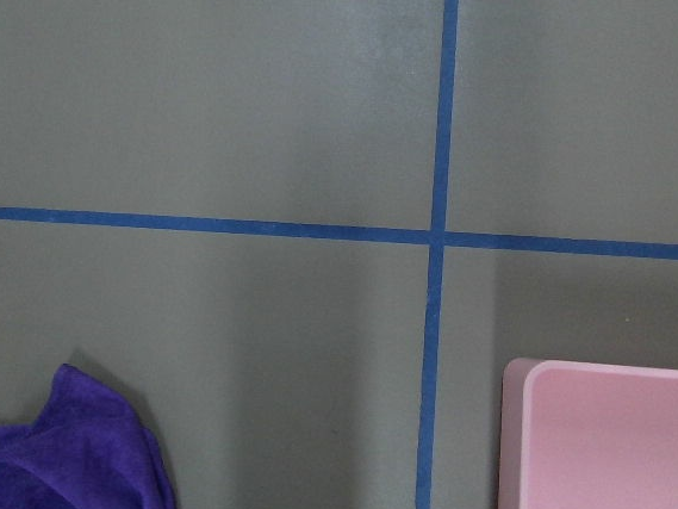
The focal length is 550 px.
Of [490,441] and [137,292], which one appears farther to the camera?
[137,292]

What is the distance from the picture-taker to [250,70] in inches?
16.21

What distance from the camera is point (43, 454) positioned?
354mm

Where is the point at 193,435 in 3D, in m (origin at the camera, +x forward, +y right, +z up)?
(0.397, -0.105, -0.130)

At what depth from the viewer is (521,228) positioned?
1.255ft

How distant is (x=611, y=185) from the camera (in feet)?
1.24

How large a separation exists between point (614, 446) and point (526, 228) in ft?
0.50

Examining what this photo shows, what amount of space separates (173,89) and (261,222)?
125 mm

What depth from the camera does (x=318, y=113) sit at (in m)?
0.40

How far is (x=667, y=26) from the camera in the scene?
0.38 m

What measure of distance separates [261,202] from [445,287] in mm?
146

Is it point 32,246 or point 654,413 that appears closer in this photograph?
point 654,413

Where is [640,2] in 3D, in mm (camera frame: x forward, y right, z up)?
(385, 211, 177)

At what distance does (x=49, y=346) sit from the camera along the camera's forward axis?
16.30 inches

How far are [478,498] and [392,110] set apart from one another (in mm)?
275

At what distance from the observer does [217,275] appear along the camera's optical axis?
40.3 centimetres

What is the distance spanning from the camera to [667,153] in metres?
0.38

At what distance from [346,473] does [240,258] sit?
16.9 cm

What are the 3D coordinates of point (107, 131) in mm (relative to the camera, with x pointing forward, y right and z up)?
(420, -178, 95)

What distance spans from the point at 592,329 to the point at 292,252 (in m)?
0.21

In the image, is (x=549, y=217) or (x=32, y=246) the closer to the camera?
(x=549, y=217)
